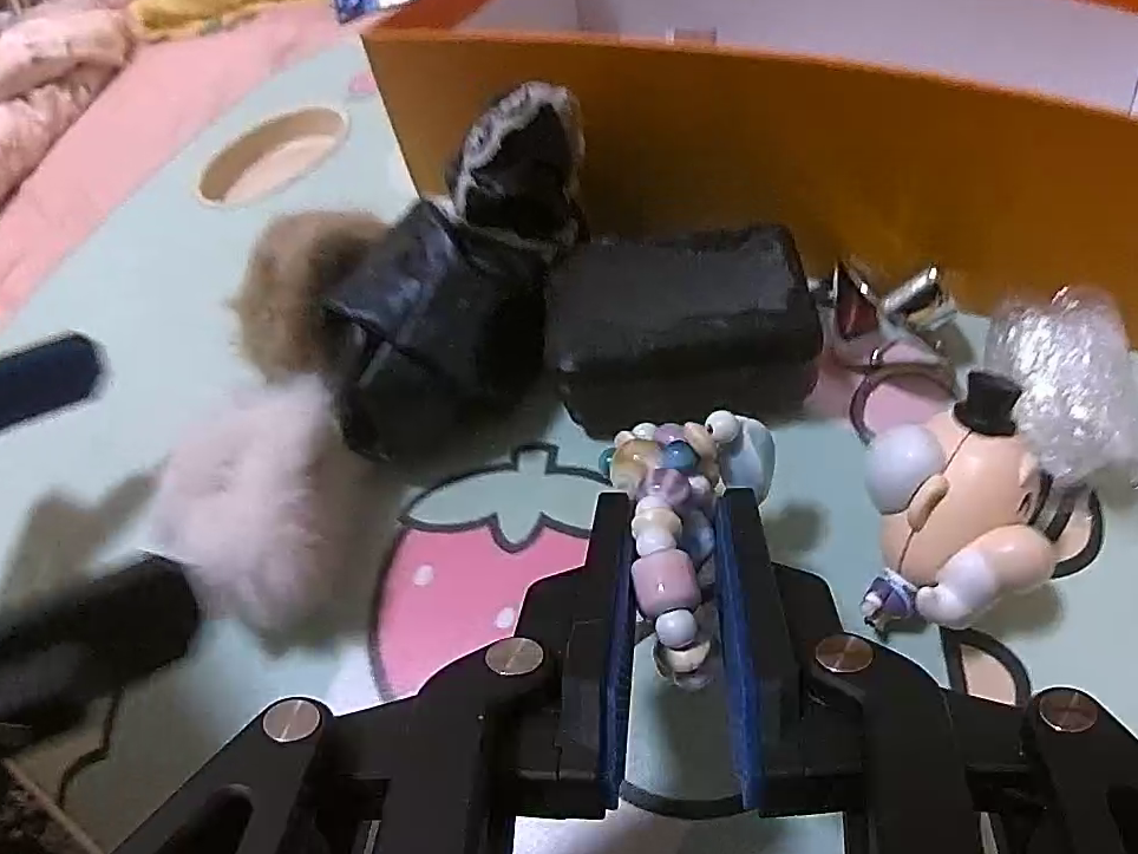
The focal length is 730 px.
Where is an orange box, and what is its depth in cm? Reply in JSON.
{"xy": [1018, 112], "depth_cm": 13.5}
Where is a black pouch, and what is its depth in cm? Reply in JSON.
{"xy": [690, 326], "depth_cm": 14.9}
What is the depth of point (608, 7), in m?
0.291
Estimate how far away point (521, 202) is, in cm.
15.9
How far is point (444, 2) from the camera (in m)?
0.217
